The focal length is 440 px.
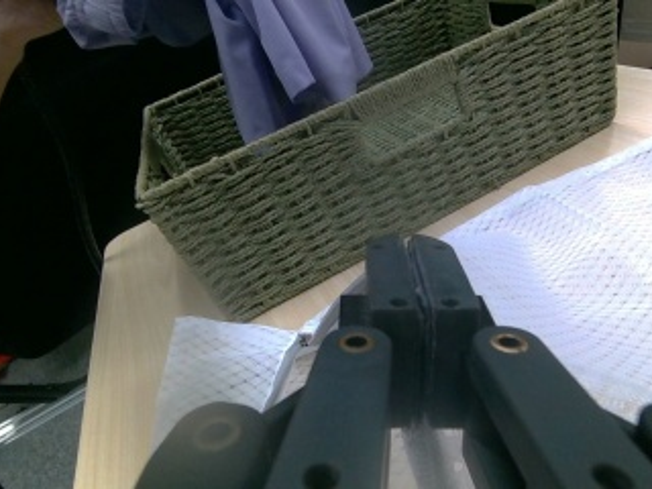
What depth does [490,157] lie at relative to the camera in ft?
1.134

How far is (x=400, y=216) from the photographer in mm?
345

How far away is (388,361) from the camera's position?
6.5 centimetres

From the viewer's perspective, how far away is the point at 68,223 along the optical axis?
112.3 cm

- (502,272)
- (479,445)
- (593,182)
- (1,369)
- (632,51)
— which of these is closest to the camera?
(479,445)

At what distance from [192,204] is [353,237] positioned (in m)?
0.118

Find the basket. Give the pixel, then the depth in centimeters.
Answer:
[394,174], 32.9 centimeters

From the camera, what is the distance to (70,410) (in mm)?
1409

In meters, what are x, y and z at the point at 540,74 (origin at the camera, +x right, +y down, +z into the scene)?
(0.167, -0.132, 0.328)

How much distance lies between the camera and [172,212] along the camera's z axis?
0.961ft

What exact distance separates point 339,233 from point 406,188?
6.2 centimetres

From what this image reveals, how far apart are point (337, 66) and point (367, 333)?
0.268 m

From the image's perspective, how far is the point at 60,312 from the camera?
4.106ft

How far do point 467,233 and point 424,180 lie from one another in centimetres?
5.2

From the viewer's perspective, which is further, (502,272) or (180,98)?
(180,98)

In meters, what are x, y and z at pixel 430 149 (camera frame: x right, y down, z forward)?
(0.080, -0.071, 0.328)

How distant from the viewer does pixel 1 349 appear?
126.4cm

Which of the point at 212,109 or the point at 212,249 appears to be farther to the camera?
the point at 212,109

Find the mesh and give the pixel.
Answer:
(648, 265)
